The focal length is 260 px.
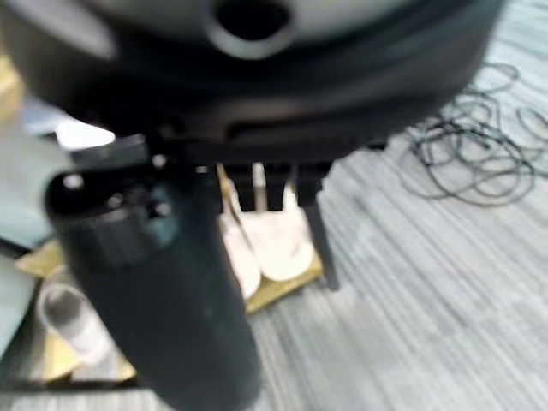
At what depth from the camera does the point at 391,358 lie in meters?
0.508

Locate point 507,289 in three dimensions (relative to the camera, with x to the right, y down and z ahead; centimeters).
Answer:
(45.6, 15.1, 50.0)

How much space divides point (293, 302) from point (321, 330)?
0.287 feet

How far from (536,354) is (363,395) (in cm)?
31.3

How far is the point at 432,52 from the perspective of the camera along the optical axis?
0.046 metres

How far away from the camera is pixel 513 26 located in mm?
755

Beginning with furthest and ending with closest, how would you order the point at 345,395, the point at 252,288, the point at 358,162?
1. the point at 358,162
2. the point at 345,395
3. the point at 252,288

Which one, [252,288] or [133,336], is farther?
[252,288]

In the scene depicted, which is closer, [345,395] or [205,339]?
[205,339]

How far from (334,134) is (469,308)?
0.617 metres

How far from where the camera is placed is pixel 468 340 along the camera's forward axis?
0.485 meters

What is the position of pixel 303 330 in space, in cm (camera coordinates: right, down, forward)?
(6.6, 26.6, 58.2)

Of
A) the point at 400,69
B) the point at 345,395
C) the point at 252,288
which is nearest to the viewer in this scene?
the point at 400,69

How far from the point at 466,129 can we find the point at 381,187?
264mm

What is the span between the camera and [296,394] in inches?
20.83

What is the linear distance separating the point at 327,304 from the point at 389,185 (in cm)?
34.7

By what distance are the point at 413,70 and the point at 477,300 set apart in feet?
2.061

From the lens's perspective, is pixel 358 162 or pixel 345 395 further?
pixel 358 162

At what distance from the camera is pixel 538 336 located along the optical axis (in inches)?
17.83

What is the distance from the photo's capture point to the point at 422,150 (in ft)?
2.270

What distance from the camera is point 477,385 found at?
1.478ft

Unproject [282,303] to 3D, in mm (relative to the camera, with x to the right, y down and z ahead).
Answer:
(21, 220, 625)

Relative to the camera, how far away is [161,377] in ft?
0.217
